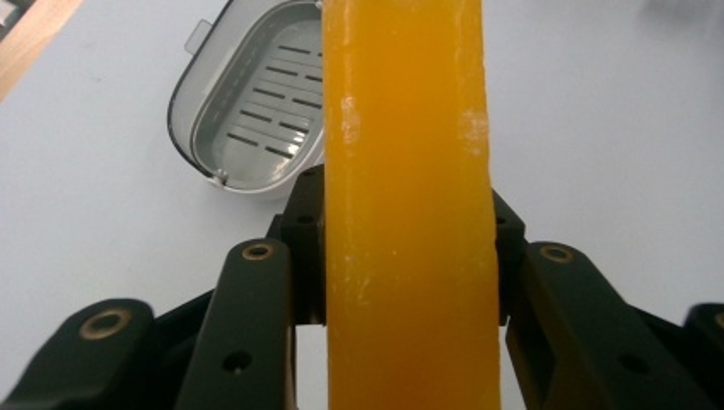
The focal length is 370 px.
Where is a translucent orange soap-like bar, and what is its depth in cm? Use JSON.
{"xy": [410, 224], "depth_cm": 7.4}
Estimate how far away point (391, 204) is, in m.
0.07
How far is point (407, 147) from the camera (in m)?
0.07
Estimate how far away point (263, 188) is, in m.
0.19
